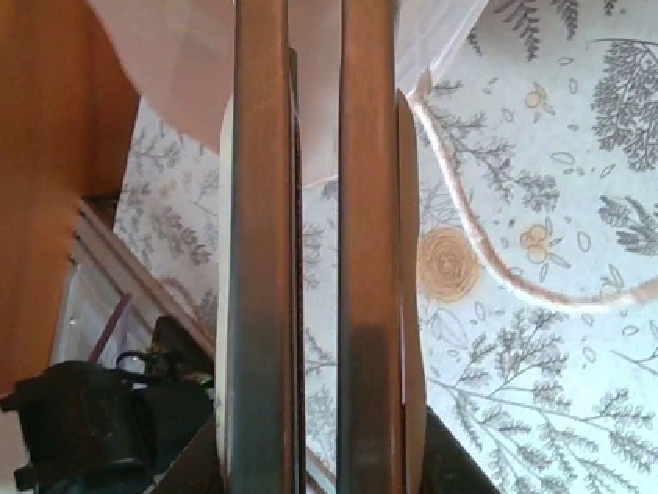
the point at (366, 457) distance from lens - 3.1 in
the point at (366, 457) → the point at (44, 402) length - 13.5 in
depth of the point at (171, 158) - 20.9 in
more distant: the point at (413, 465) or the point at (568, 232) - the point at (568, 232)
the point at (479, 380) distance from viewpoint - 12.3 in
